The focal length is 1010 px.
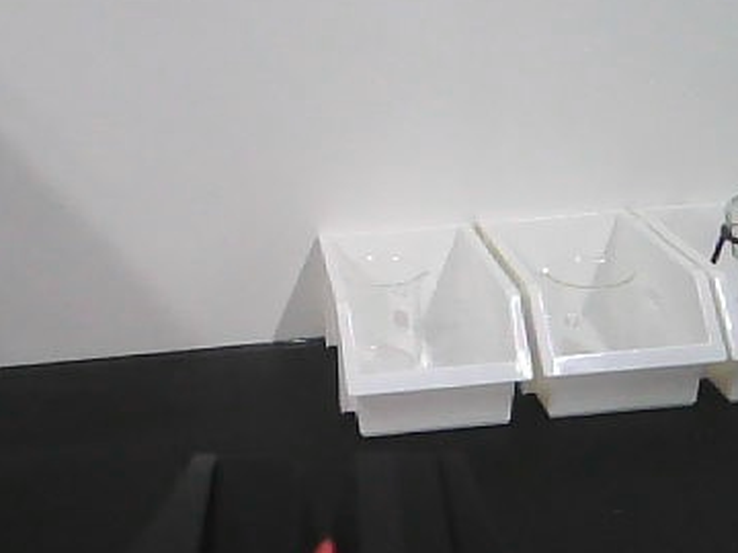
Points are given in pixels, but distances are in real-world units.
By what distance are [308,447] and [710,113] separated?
521mm

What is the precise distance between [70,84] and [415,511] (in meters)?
0.880

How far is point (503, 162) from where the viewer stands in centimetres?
100.2

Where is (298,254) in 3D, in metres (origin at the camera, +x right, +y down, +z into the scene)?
(-0.071, -0.021, 1.005)

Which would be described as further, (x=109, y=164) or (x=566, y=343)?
(x=109, y=164)

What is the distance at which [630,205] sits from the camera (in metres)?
1.040

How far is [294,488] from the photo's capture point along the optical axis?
0.107 metres

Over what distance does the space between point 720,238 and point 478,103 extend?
0.833 feet

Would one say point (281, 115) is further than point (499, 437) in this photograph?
Yes

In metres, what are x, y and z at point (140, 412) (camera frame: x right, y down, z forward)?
(-0.206, 0.123, 0.903)

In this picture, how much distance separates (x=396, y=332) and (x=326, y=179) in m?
0.165

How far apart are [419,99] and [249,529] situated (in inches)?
35.01

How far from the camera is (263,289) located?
3.326ft

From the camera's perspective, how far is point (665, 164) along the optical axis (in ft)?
3.368

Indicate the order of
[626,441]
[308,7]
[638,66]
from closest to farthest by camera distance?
[626,441], [308,7], [638,66]

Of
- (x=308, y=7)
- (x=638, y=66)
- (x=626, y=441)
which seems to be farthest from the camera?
(x=638, y=66)

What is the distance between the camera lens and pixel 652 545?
0.707 m

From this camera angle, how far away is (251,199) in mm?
977

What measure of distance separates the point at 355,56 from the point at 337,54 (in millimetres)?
17

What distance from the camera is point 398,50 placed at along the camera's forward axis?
945 millimetres

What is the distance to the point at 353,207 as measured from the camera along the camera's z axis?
3.267 feet

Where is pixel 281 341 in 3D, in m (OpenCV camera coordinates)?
(-0.090, 0.067, 1.036)

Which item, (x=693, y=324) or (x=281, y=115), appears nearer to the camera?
(x=693, y=324)
